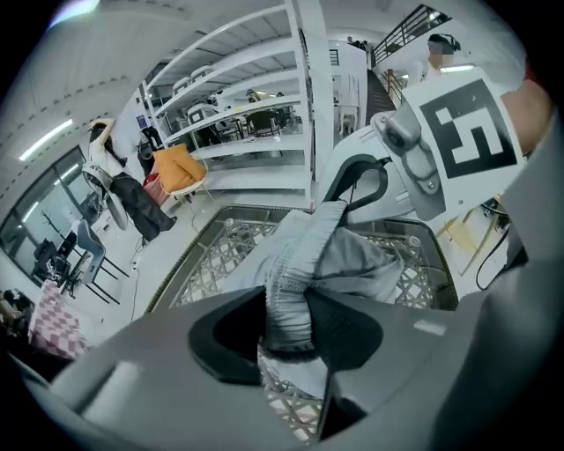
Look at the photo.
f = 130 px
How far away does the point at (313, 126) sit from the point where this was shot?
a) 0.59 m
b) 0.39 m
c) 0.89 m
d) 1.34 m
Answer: d
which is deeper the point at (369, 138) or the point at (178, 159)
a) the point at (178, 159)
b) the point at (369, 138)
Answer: a
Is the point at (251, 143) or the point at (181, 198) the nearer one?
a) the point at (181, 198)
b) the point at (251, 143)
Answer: b
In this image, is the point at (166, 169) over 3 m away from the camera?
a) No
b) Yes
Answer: a
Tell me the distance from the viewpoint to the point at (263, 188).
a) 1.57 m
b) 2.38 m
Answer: a
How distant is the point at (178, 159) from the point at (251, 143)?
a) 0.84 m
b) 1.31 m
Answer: a
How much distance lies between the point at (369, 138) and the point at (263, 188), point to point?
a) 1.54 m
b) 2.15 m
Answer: a
